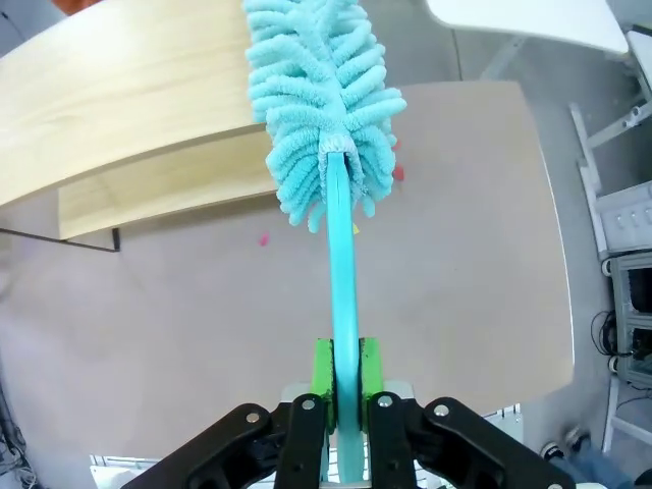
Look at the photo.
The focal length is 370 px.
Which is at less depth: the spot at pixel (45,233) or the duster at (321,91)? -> the duster at (321,91)
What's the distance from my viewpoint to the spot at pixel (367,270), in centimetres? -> around 57.6cm
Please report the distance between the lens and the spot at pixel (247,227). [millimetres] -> around 606mm
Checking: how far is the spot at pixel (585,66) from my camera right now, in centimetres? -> around 131.7cm
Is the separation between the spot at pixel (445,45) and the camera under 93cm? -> no
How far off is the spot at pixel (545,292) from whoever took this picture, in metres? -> around 0.537m
